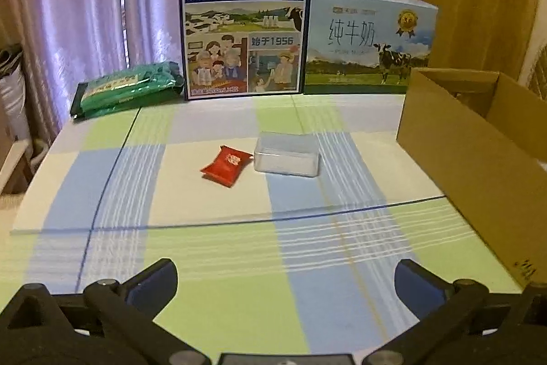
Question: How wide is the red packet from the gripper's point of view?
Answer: 4.0 centimeters

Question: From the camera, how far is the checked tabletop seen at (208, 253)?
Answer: 34.0 centimeters

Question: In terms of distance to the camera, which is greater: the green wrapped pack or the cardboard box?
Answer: the green wrapped pack

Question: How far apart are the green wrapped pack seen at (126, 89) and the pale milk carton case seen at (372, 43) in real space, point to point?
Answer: 46.7 centimeters

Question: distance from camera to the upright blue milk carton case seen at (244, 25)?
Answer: 54.3 centimeters

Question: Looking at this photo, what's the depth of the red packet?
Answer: 43.3 centimeters

